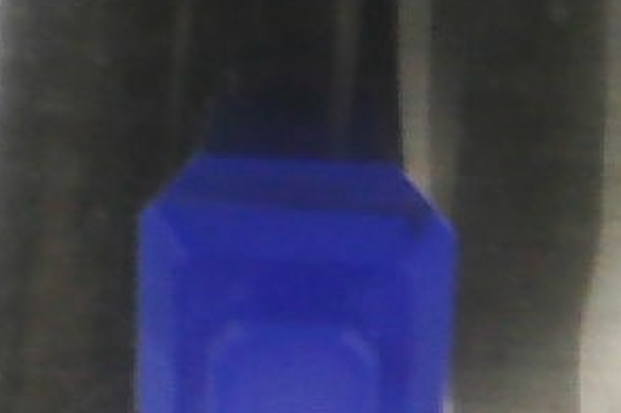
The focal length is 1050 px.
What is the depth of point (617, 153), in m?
0.210
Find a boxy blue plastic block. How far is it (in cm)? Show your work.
Pixel: (295, 278)
Edge pixels: (139, 328), (451, 343)
Span in pixels = √((451 − 139)² + (343 − 328)²) = 312 px
Actual span ≈ 4.4 cm
Depth = focal length × actual span ÷ span in pixels = 1050 × 4.4 ÷ 312 = 14.8 cm
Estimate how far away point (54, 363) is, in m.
0.220
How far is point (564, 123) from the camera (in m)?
0.209
